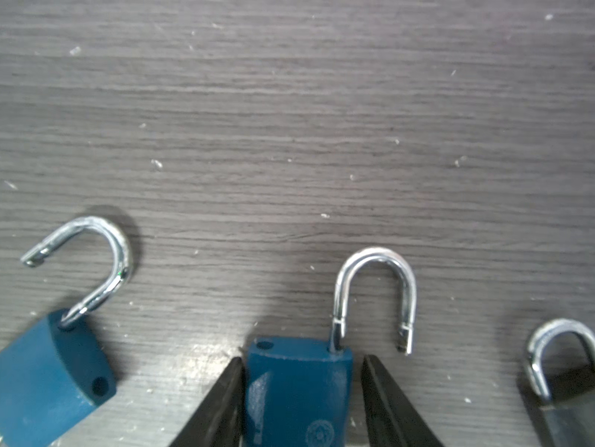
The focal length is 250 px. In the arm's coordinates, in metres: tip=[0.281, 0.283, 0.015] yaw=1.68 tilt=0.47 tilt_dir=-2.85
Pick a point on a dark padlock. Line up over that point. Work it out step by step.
Dark padlock: pixel (582, 402)
Going straight down, the gripper lands at: (302, 369)
Error right in the image: about 0.096 m
Error up in the image: about -0.005 m
Image right, in the arm's axes = (cos(yaw), sin(yaw)) = (cos(1.68), sin(1.68)) = (-0.109, 0.994)
Image up, in the arm's axes = (-sin(yaw), cos(yaw)) = (-0.994, -0.109)
Move = error right * image right + error up * image up = 0.096 * (-0.109, 0.994) + (-0.005) * (-0.994, -0.109) = (-0.005, 0.096) m
Goal = tip + move = (0.281, 0.283) + (-0.005, 0.096) = (0.276, 0.379) m
Distance to move = sqrt((-0.005)^2 + 0.096^2) = 0.096 m
Lined up before moving (within 0.02 m)? 0.096 >= 0.02, so no
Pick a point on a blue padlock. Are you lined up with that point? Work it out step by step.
Blue padlock: pixel (45, 375)
Going straight down, the gripper lands at: (302, 369)
Error right in the image: about -0.089 m
Error up in the image: about 0.002 m
Image right, in the arm's axes = (cos(yaw), sin(yaw)) = (cos(1.68), sin(1.68)) = (-0.109, 0.994)
Image up, in the arm's axes = (-sin(yaw), cos(yaw)) = (-0.994, -0.109)
Move = error right * image right + error up * image up = -0.089 * (-0.109, 0.994) + 0.002 * (-0.994, -0.109) = (0.008, -0.089) m
Goal = tip + move = (0.281, 0.283) + (0.008, -0.089) = (0.289, 0.194) m
Distance to move = sqrt(0.008^2 + (-0.089)^2) = 0.089 m
Lined up (within 0.02 m)? 0.089 >= 0.02, so no
